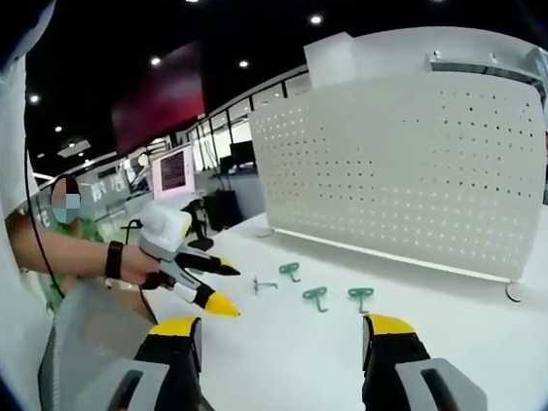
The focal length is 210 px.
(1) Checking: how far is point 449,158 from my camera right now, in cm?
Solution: 24.8 centimetres.
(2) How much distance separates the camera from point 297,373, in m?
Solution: Close to 0.195 metres.
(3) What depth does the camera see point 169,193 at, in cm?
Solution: It's 89.8 centimetres away.
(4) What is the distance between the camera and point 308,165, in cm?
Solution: Roughly 48.0 centimetres from the viewpoint.
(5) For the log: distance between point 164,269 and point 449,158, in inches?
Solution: I'd say 18.9 inches.
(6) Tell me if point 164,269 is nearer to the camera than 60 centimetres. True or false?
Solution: true
